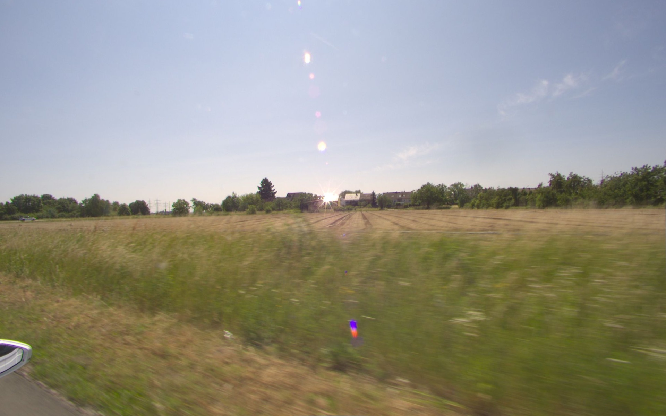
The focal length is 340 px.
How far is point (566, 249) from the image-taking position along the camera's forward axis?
15.8 feet

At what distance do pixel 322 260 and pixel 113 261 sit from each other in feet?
13.7

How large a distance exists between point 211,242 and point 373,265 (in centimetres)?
469

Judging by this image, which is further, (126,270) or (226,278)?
(126,270)

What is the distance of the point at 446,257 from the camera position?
562 cm

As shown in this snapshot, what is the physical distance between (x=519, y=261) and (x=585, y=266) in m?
0.95

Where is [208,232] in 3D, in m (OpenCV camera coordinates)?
(-3.20, 0.44, 8.74)

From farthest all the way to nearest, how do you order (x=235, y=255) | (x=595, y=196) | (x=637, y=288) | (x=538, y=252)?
(x=595, y=196) → (x=235, y=255) → (x=538, y=252) → (x=637, y=288)

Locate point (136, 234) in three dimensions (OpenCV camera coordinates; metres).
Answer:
(-5.99, 0.59, 10.34)

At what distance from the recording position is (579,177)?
6200 cm

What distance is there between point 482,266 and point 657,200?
55000 millimetres

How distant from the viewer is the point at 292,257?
6.22m

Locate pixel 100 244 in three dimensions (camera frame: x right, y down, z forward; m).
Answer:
(-6.04, 0.75, 8.83)

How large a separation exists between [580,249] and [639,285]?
103 centimetres

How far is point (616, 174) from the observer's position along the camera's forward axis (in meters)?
52.7

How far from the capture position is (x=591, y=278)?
4.47 m

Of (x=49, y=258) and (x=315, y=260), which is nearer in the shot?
(x=315, y=260)

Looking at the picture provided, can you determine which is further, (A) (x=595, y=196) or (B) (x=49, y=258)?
(A) (x=595, y=196)

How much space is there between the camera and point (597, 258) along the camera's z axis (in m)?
4.80

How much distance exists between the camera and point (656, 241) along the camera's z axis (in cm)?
455

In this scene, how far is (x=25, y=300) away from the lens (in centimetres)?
618

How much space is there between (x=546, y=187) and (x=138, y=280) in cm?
8261

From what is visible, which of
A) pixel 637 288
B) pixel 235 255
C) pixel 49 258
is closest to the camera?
pixel 637 288
